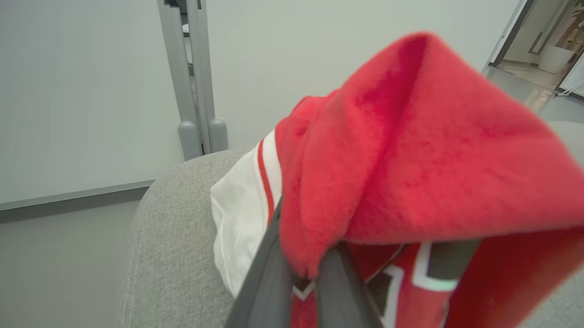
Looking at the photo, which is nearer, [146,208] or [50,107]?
[146,208]

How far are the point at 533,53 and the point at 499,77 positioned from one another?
119.1cm

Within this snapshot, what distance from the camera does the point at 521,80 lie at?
274.6 centimetres

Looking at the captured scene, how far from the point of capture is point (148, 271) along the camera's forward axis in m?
0.176

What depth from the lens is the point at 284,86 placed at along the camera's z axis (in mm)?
580

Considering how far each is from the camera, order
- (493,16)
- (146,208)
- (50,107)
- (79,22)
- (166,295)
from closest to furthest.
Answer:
(166,295) < (146,208) < (79,22) < (50,107) < (493,16)

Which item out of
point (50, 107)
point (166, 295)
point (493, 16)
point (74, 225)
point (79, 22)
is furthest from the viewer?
point (493, 16)

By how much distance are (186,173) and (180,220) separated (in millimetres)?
70

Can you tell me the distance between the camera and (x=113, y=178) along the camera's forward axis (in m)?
0.556

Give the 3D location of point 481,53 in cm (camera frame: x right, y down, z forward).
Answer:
(65.6, -38.4, 76.2)

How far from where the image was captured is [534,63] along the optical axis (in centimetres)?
325.3

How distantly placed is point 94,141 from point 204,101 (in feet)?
0.815

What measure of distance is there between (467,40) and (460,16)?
0.105 meters

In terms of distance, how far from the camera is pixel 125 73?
0.442 m

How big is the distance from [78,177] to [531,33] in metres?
4.793

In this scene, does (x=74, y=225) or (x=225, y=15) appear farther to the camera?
(x=74, y=225)

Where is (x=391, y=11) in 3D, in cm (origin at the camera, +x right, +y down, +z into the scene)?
(24.7, -38.1, 55.9)

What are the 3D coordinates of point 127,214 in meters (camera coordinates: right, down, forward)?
(-0.424, 0.130, 0.587)

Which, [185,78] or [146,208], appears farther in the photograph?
[185,78]

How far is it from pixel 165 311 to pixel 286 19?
21.03 inches

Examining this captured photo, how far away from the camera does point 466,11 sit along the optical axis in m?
0.636

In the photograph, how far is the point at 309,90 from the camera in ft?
2.003

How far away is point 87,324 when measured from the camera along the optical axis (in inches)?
15.71
